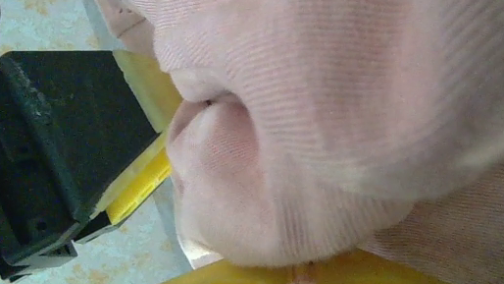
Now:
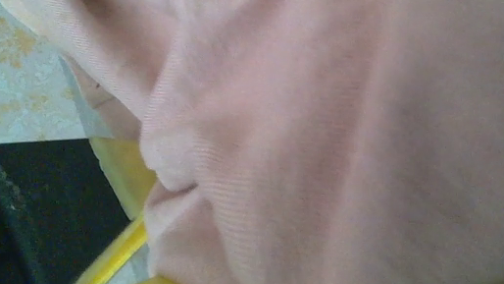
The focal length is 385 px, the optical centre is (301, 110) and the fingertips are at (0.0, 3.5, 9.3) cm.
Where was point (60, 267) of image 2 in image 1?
[88, 174]
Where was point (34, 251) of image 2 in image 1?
[62, 156]
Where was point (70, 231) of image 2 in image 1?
[96, 139]
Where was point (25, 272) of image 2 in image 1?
[54, 178]
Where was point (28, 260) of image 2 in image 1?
[56, 166]
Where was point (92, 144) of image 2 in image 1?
[116, 57]
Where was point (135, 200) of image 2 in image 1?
[160, 113]
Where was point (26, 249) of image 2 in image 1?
[54, 154]
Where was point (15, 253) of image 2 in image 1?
[42, 158]
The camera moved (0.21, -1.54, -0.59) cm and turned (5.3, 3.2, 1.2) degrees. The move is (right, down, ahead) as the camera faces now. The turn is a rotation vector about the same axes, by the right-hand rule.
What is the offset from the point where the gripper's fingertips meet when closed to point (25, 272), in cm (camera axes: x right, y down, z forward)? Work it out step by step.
Same point in image 1: (54, 178)
Lens distortion: small
Without the rotation = (54, 178) rotated by (-5.3, -3.2, -1.2) degrees = (18, 225)
Parallax in y = 225 − 272 = -47 px
Pixels from centre = 225 − 110 = 115 px
Depth = (focal length × move down − pixels from centre × move ahead) / parallax = (385 × (-1.54) − 115 × (-0.59)) / (-47) = (-592.9 − (-67.85)) / (-47) = -525.05 / (-47) = 11.2 cm
Right of the camera = (x − centre x) × depth / focal length = (25 − 301) × 11.2 / 385 = -8.0 cm
Down from the camera = (y − centre y) × depth / focal length = (272 − 110) × 11.2 / 385 = 4.7 cm
From the fingertips = (right, down, depth) − fingertips = (-8.0, 4.7, 11.2) − (0.0, 3.5, 9.3) = (-8.0, 1.2, 1.9) cm
Would closing now pinch that exact spot? no
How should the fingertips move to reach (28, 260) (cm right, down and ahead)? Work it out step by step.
Same point in image 1: (56, 166)
Lens distortion: small
Without the rotation = (56, 166) rotated by (-5.3, -3.2, -1.2) degrees = (21, 212)
Parallax in y = 212 − 260 = -48 px
Pixels from centre = 212 − 110 = 102 px
Depth = (focal length × move down − pixels from centre × move ahead) / parallax = (385 × (-1.54) − 102 × (-0.59)) / (-48) = (-592.9 − (-60.18)) / (-48) = -532.72 / (-48) = 11.1 cm
Right of the camera = (x − centre x) × depth / focal length = (28 − 301) × 11.1 / 385 = -7.9 cm
Down from the camera = (y − centre y) × depth / focal length = (260 − 110) × 11.1 / 385 = 4.3 cm
From the fingertips = (right, down, depth) − fingertips = (-7.9, 4.3, 11.1) − (0.0, 3.5, 9.3) = (-7.9, 0.8, 1.8) cm
Would closing now pinch that exact spot? no
